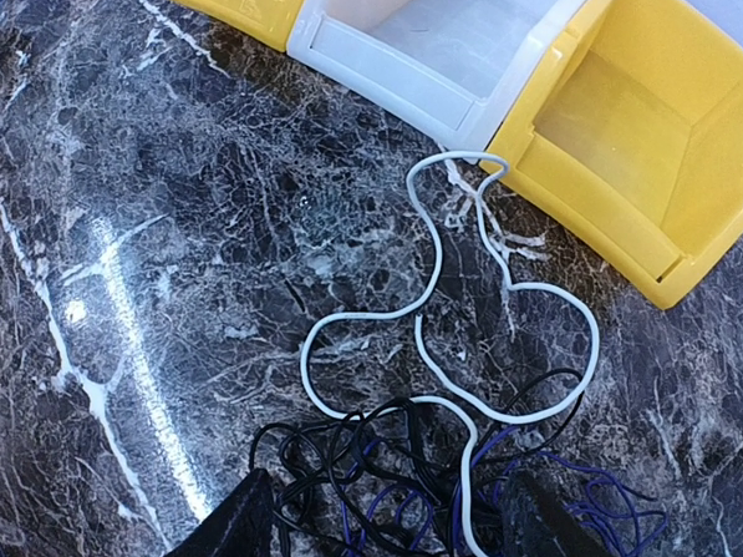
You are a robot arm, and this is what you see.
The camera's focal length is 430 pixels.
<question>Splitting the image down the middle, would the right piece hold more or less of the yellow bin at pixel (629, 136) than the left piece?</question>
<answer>more</answer>
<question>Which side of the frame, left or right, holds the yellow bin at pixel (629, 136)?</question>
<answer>right</answer>
